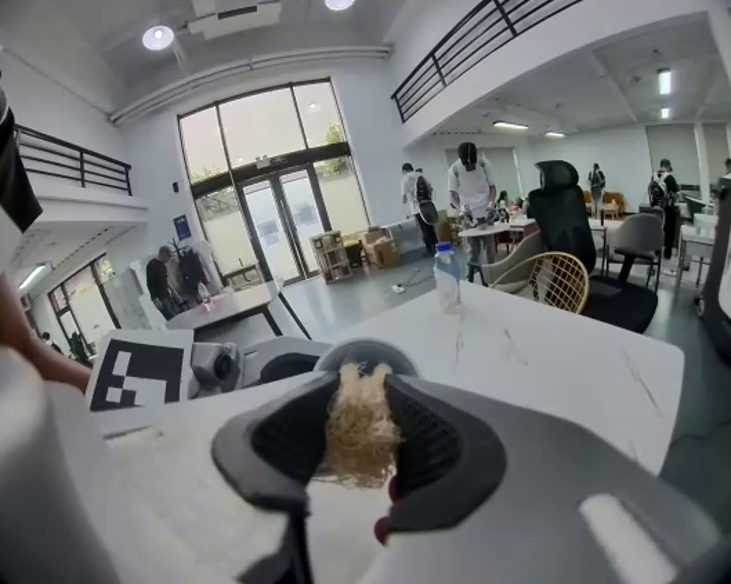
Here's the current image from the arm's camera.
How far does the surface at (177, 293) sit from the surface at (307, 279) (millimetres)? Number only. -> 2601
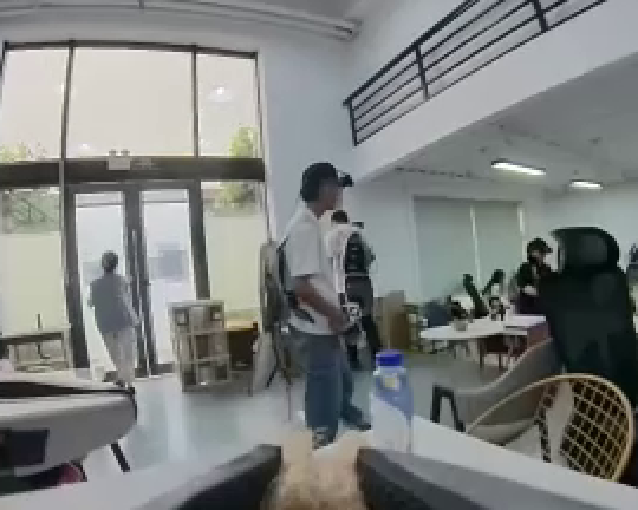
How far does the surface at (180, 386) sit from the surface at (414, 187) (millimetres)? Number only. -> 4250
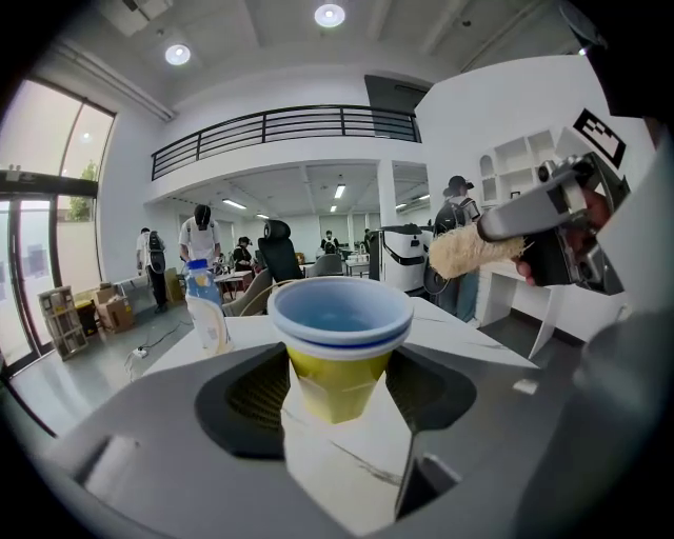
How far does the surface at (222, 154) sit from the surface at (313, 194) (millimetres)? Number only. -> 2624
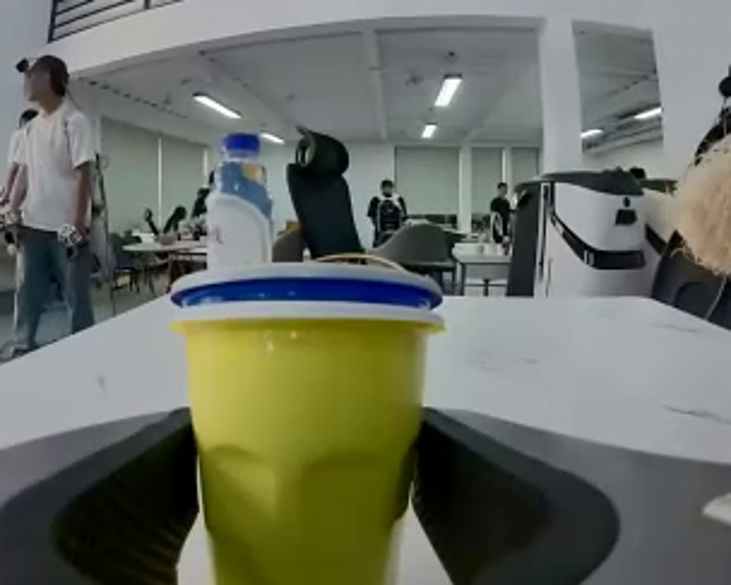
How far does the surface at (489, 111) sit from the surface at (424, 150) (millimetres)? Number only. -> 1043
